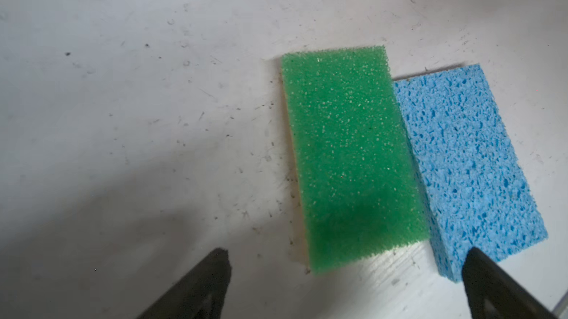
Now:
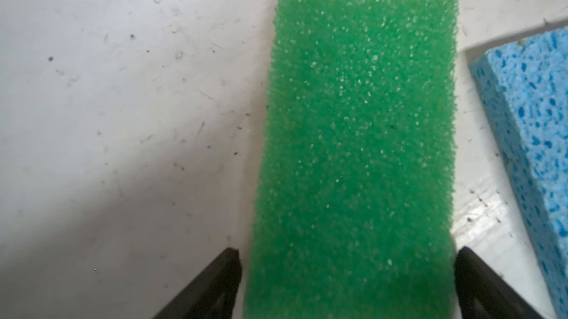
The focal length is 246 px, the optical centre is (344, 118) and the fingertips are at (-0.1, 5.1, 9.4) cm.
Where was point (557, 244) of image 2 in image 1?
[425, 190]
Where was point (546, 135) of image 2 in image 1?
[420, 131]
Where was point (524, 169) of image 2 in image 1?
[410, 150]
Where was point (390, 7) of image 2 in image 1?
[351, 61]
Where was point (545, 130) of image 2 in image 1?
[419, 128]
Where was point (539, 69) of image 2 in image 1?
[417, 95]
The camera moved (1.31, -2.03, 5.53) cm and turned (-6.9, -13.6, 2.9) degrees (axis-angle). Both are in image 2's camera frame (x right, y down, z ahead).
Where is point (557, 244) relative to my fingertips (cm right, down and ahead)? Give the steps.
Match in image 1: (425, 190)
Lens distortion: small
Without the rotation = (425, 190) rotated by (6.9, 13.6, -2.9) degrees = (496, 159)
Disparity in y = 159 - 244 = -85 px
Pixels from centre = 159 - 118 = 41 px
Depth = (focal length * move down - pixels from centre * move ahead) / disparity = (246 * (-2.03) - 41 * 5.53) / (-85) = (-499.38 - 226.73) / (-85) = -726.11 / (-85) = 8.5 cm
Right of the camera ~ 7.4 cm
Down from the camera ~ 4.1 cm
Offset = (right, down, depth) - fingertips = (7.4, 4.1, 8.5) - (-0.1, 5.1, 9.4) = (7.5, -1.0, -0.9) cm
If I closed now, would that point be between the fingertips? no
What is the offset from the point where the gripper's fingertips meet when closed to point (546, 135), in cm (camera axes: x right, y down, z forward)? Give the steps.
Match in image 1: (420, 131)
Lens distortion: small
Without the rotation = (420, 131) rotated by (6.9, 13.6, -2.9) degrees = (491, 95)
Disparity in x = 491 - 546 = -55 px
Pixels from centre = 491 - 344 = 147 px
Depth = (focal length * move right - pixels from centre * move ahead) / disparity = (246 * 1.31 - 147 * 5.53) / (-55) = (322.26 - 812.91) / (-55) = -490.65 / (-55) = 8.9 cm
Right of the camera = (x - centre x) * depth / focal length = (546 - 344) * 8.9 / 246 = 7.3 cm
Down from the camera = (y - centre y) * depth / focal length = (135 - 118) * 8.9 / 246 = 0.6 cm
Offset = (right, down, depth) - fingertips = (7.3, 0.6, 8.9) - (-0.1, 5.1, 9.4) = (7.4, -4.5, -0.5) cm
If I closed now, would that point be between the fingertips? no
